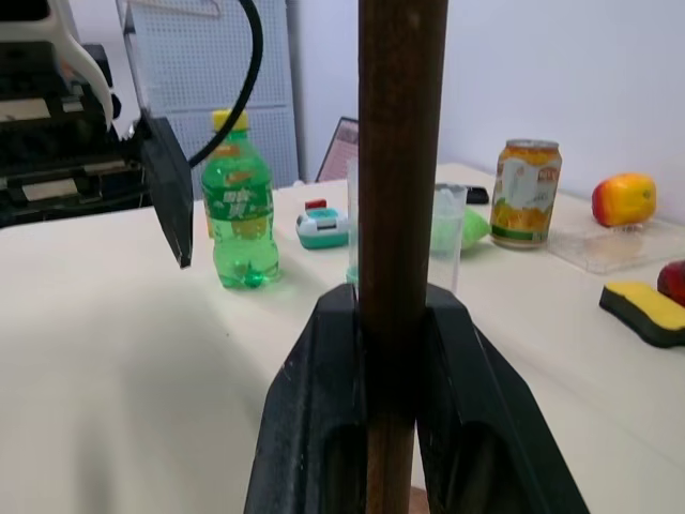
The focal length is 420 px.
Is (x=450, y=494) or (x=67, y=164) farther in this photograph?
(x=67, y=164)

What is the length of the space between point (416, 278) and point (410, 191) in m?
0.01

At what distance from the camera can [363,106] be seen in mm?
66

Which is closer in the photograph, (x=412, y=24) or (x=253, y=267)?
(x=412, y=24)

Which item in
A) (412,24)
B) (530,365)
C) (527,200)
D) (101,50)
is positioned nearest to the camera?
(412,24)

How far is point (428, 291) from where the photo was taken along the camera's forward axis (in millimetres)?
85

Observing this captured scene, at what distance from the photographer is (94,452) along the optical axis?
9.00 inches

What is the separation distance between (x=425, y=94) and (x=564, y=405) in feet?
0.85

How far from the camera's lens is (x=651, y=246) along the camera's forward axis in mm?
470

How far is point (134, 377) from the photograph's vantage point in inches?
11.23

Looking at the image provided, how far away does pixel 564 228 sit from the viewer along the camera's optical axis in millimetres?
530

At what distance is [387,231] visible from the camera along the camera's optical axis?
69 mm

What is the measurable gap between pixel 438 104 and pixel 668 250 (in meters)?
0.53

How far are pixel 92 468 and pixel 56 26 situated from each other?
209 millimetres

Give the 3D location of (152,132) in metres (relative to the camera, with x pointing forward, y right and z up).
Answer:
(0.163, -0.071, 0.048)

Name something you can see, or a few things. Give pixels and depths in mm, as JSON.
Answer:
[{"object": "pole", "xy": [398, 205], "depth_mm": 68}, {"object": "green bottle", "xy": [240, 221], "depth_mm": 376}]

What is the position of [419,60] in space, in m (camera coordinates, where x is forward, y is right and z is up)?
(0.062, 0.012, 0.029)

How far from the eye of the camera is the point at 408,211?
6.8 centimetres
